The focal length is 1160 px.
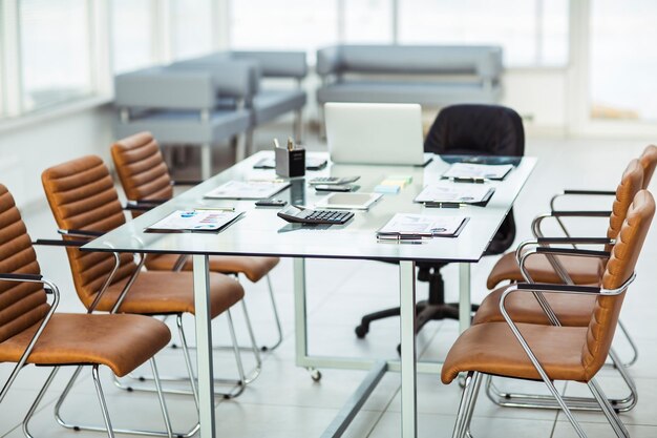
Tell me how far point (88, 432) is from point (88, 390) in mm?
448

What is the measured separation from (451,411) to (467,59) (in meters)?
6.92

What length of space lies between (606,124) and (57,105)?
527cm

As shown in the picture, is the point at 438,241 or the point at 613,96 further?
the point at 613,96

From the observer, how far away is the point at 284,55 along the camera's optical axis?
10.8m

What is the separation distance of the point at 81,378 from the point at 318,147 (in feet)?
20.1

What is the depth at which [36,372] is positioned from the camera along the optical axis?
493 cm

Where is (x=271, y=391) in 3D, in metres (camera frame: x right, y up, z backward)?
(-0.23, -0.69, -4.66)

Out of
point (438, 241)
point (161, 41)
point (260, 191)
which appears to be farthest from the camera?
point (161, 41)

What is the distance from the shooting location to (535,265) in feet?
15.0

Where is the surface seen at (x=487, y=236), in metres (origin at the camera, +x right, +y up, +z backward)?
(0.51, -0.06, -3.72)

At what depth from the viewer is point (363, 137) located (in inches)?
197

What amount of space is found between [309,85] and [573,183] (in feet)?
13.0

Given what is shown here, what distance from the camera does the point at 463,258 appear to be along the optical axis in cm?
343

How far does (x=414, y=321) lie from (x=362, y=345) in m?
1.64

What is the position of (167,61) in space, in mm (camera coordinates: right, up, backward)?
(-1493, 1459, -10742)

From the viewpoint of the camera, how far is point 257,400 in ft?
14.9

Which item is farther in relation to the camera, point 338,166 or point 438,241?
point 338,166

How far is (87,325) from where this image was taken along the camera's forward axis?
3.97 meters

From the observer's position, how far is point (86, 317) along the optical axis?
4.08 meters

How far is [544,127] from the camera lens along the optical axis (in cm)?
1126

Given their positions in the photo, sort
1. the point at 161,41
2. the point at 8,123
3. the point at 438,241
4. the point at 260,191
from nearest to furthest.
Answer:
1. the point at 438,241
2. the point at 260,191
3. the point at 8,123
4. the point at 161,41
